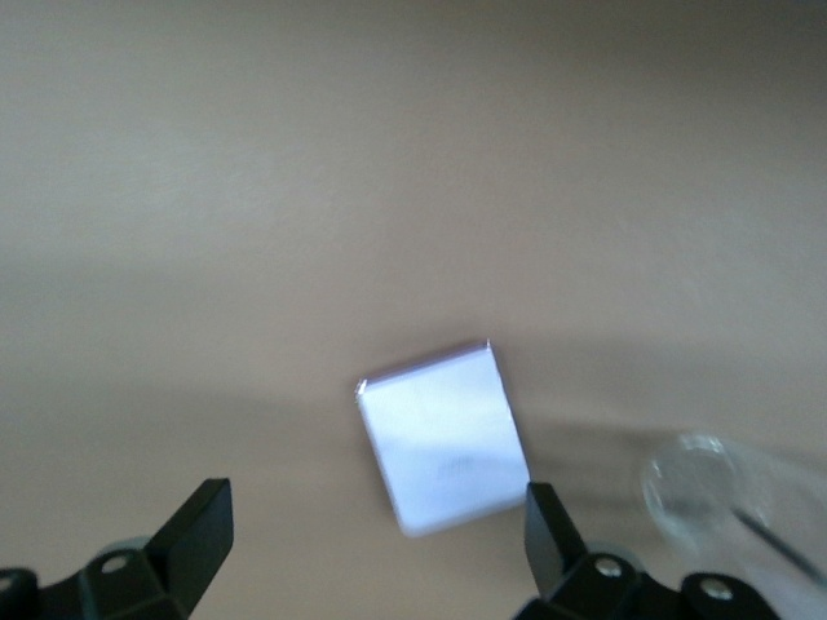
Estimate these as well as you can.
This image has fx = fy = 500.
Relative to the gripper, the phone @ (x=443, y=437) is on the right.
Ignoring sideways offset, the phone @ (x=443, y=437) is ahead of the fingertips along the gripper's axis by 10 cm.
